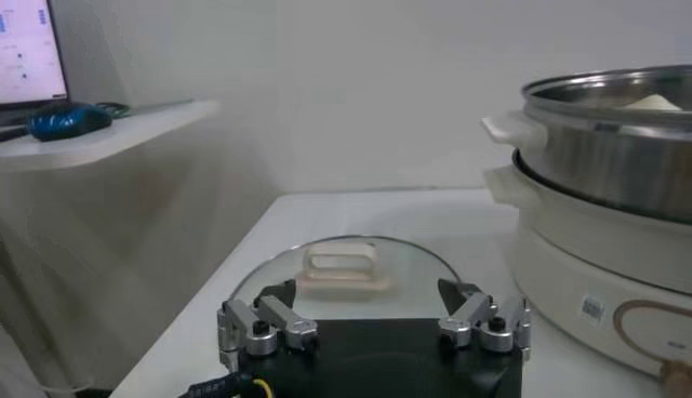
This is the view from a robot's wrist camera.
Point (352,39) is 28.4 cm above the table.
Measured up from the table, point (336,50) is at 26.9 cm.
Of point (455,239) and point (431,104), point (431,104) is higher.
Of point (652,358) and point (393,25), point (393,25) is higher.
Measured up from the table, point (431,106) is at 15.8 cm.
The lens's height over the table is 27.5 cm.
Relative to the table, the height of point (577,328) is 2.5 cm.
